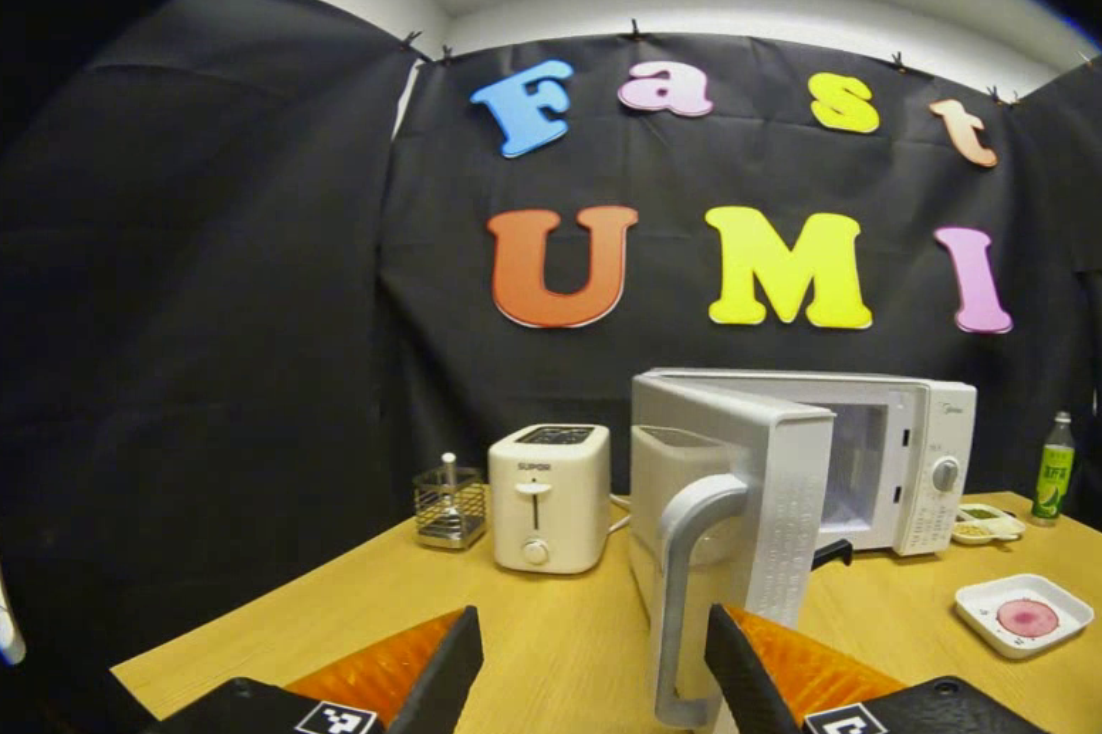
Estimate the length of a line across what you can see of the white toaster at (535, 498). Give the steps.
Physical size ≈ 12.2 cm
Endpoints: (492, 498), (608, 498)
Size in pixels = 608 - 492 = 116 px
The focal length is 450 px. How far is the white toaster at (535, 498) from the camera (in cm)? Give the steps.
Distance from the camera = focal length * physical size / size in pixels = 450 * 12.2 / 116 = 47.3 cm
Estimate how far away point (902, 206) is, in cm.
74.1
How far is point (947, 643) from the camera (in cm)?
26.9
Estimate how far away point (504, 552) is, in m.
0.466
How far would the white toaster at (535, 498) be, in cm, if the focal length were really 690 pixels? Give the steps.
Distance from the camera = focal length * physical size / size in pixels = 690 * 12.2 / 116 = 72.6 cm
